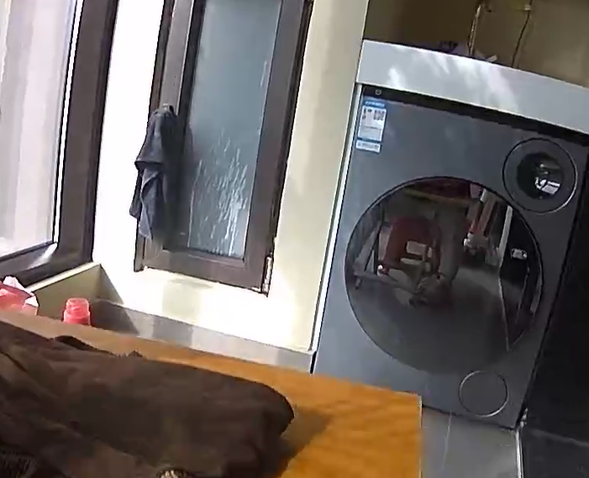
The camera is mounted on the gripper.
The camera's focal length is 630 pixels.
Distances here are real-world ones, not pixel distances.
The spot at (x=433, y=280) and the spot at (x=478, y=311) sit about 5.7 in from each other.
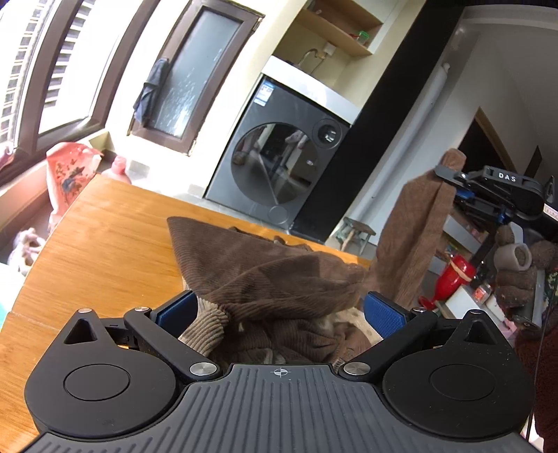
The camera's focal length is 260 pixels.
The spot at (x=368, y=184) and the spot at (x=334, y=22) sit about 54.6 in from each other.
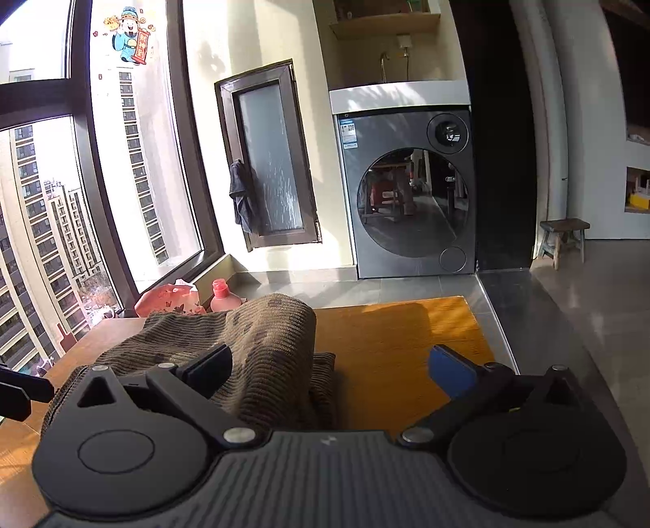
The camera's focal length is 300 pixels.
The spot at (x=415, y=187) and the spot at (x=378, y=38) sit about 48.9 in from each other.
